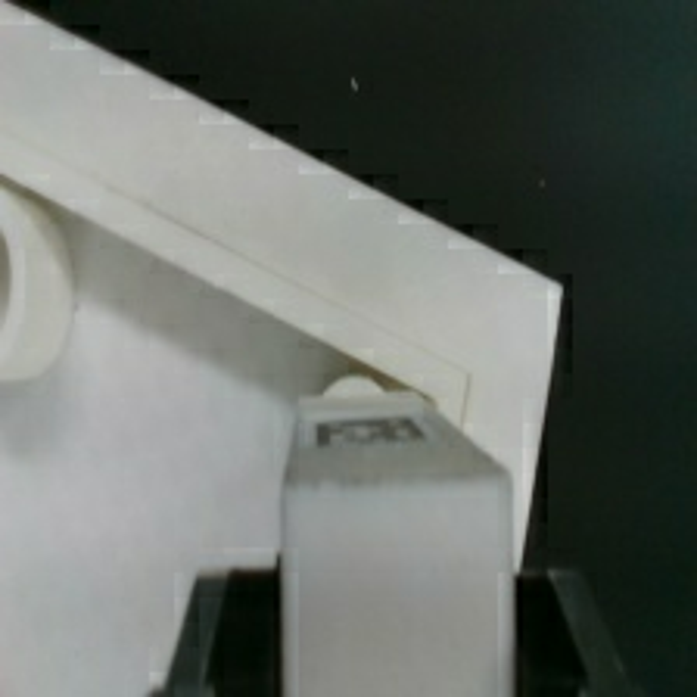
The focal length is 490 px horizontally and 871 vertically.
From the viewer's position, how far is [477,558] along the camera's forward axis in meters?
0.07

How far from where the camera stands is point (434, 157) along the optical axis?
0.16 meters

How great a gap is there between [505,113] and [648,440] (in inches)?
2.95

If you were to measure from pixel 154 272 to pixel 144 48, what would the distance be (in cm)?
4.2

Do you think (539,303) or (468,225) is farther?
(468,225)

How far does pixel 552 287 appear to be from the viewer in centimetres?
13.2

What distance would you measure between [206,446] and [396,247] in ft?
0.24

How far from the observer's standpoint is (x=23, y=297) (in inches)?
5.57

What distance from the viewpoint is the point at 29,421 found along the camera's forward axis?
163mm

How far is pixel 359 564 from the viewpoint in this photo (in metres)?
0.07

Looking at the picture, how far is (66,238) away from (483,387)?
0.14 m

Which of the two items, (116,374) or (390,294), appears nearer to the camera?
(390,294)

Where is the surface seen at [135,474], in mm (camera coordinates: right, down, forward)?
(-72, 24, 162)

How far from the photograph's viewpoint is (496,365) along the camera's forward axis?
0.13m

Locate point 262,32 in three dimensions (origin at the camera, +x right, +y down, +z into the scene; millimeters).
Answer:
(-30, -58, 163)

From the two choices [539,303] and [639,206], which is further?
[639,206]

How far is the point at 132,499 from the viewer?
0.533 feet

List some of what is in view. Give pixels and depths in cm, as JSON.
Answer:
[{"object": "round socket", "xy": [26, 287], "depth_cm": 14.2}, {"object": "leg", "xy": [390, 499], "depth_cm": 6.7}]
